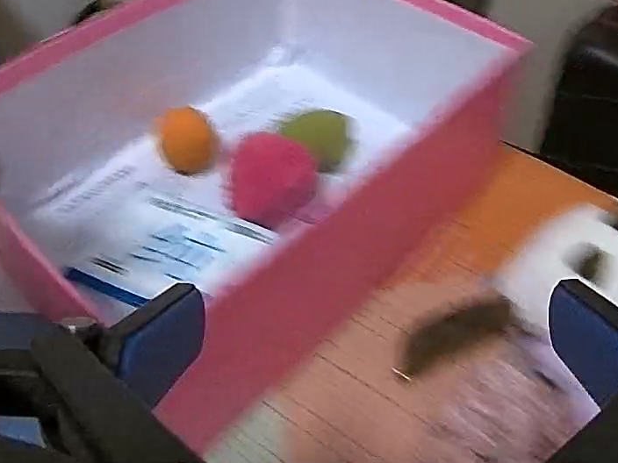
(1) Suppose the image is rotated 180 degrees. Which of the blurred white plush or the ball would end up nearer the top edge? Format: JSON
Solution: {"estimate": "the blurred white plush"}
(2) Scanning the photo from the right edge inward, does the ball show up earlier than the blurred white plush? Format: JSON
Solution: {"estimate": "no"}
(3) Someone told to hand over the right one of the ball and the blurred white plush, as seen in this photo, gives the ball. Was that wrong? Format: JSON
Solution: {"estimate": "yes"}
